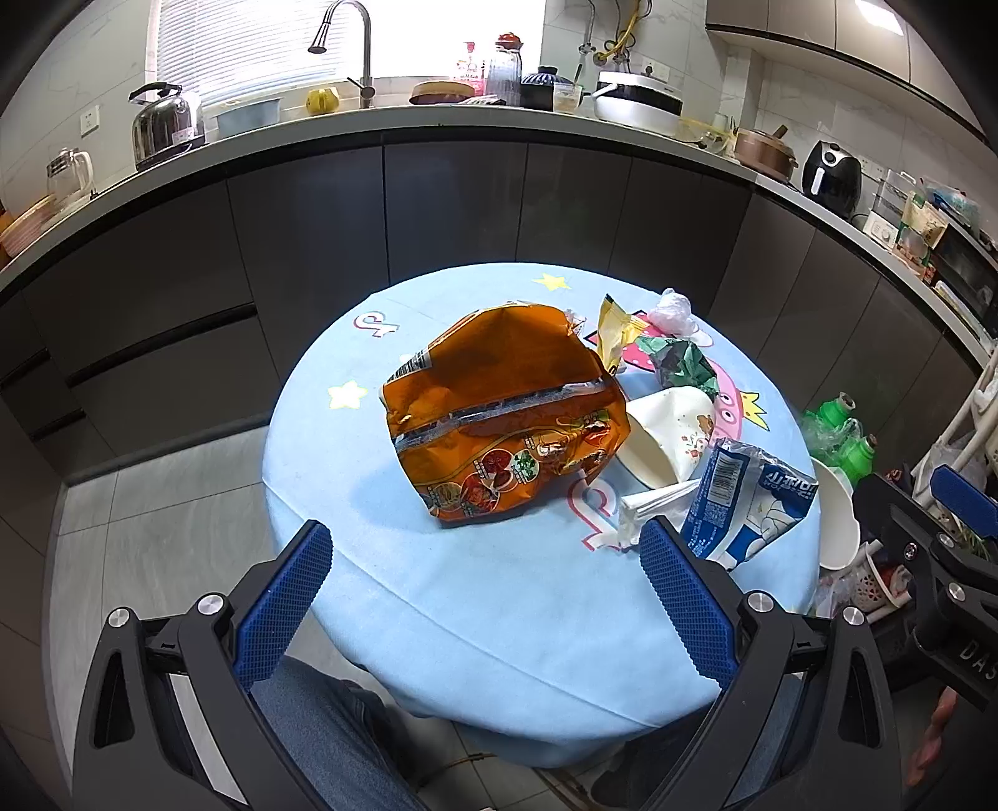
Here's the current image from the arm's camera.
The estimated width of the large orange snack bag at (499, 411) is 5.8 in.
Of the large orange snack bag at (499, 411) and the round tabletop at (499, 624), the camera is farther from the large orange snack bag.
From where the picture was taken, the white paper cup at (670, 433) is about 10.8 in away.
